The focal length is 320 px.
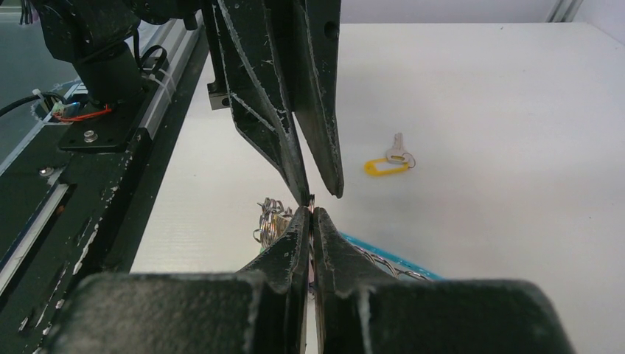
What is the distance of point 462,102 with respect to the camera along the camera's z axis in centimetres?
41.8

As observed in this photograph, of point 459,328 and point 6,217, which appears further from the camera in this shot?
point 6,217

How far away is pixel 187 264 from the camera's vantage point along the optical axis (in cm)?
25.8

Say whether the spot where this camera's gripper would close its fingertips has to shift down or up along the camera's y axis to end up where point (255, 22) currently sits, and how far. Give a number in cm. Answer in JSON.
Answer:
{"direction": "up", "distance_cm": 8.7}

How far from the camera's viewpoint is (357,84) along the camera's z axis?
1.453 ft

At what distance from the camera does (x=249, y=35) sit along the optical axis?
14.2 centimetres

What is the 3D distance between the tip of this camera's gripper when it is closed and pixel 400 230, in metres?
0.158

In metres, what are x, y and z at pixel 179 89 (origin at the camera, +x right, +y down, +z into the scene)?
(-0.191, -0.123, 0.444)

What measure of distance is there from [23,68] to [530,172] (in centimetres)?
66.8

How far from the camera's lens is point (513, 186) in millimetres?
319

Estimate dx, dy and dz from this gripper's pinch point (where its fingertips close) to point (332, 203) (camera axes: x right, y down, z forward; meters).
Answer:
(0.018, 0.008, 0.153)

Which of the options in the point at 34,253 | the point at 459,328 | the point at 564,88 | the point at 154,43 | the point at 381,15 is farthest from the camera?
the point at 381,15

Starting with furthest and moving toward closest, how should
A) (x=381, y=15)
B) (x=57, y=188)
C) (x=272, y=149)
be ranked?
1. (x=381, y=15)
2. (x=57, y=188)
3. (x=272, y=149)

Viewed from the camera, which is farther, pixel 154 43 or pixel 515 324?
pixel 154 43

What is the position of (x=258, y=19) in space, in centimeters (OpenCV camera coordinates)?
(-2.6, -7.1, 14.2)

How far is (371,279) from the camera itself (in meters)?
0.072

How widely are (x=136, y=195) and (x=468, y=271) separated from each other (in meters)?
0.318

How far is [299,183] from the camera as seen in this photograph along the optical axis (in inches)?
5.90

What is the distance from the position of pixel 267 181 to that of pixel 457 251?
0.610 ft

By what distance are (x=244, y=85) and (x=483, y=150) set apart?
0.955 ft

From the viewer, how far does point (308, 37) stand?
0.489 feet

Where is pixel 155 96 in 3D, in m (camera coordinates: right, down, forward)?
(-0.206, -0.105, 0.408)

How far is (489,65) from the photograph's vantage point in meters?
0.484

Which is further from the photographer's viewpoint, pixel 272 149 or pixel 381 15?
pixel 381 15

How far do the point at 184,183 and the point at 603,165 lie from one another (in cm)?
44.6

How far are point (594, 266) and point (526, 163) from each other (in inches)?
4.76

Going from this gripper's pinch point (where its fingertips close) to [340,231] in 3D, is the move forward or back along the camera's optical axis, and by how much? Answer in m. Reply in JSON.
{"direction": "forward", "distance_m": 0.133}
